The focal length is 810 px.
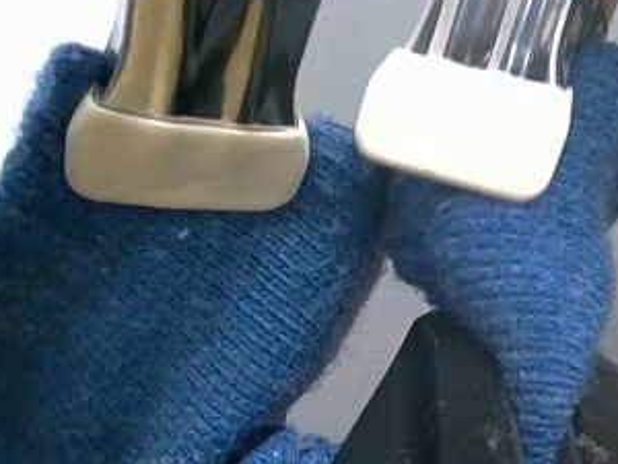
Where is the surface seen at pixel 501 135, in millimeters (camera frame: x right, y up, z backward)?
(19, 9, -77)

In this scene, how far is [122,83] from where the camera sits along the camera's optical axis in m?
0.078

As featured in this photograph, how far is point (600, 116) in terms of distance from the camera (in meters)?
0.079

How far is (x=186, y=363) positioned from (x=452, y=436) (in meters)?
0.035

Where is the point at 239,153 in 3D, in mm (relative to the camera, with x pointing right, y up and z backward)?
(-7, 8, -83)

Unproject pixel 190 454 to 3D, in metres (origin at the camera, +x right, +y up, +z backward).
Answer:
(-0.013, -0.024, -0.088)

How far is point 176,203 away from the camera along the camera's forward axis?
0.084 m

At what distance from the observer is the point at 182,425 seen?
8.9cm

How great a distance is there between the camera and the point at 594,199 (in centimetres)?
7.8

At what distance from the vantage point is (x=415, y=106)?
0.080 metres

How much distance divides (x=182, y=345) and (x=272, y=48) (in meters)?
0.032

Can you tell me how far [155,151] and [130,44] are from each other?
0.40 inches

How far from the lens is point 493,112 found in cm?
7.8

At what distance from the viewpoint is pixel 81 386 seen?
0.290 ft

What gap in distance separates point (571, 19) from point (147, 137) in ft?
0.137

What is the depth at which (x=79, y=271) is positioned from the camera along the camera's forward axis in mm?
85

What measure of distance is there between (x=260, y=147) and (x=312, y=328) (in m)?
0.021

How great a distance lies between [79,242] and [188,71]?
0.021 m
